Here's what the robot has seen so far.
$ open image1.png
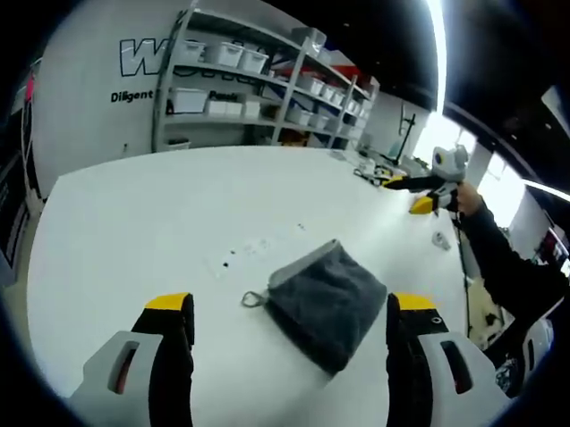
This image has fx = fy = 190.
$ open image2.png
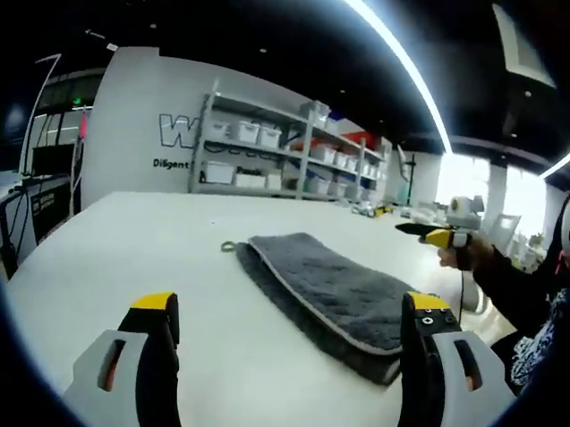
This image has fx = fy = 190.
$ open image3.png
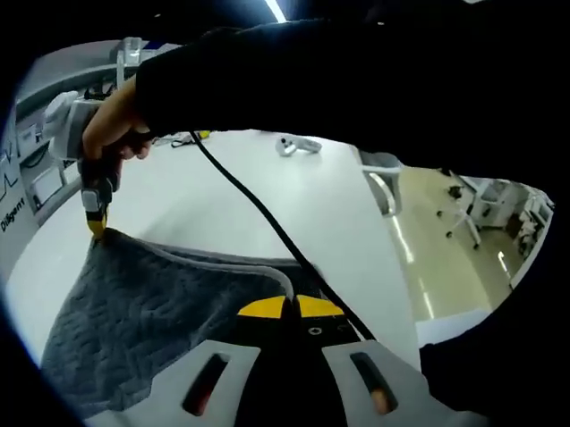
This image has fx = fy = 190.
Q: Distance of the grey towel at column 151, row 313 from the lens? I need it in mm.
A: 126 millimetres
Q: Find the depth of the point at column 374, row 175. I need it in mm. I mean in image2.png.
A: 4115 millimetres
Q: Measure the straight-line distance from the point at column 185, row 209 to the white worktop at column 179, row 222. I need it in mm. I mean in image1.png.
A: 51 millimetres
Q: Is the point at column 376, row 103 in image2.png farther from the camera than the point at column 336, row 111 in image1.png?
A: No
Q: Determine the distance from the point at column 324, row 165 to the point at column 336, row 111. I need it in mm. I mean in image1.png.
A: 3592 millimetres
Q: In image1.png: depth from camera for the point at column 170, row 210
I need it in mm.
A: 387 millimetres
